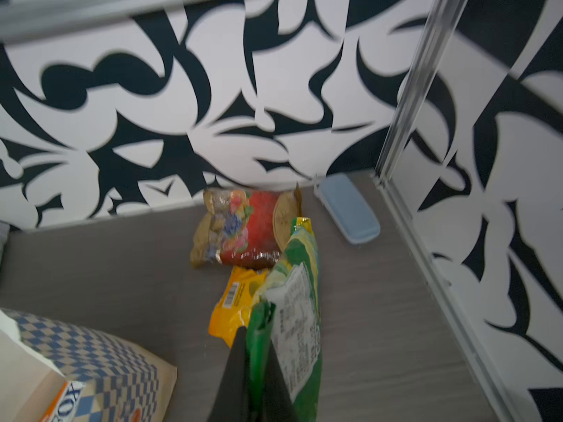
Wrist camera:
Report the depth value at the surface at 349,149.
621 mm

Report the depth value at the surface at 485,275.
427 mm

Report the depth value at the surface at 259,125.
530 mm

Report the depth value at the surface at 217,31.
386 mm

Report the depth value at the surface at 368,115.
558 mm

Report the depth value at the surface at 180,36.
382 mm

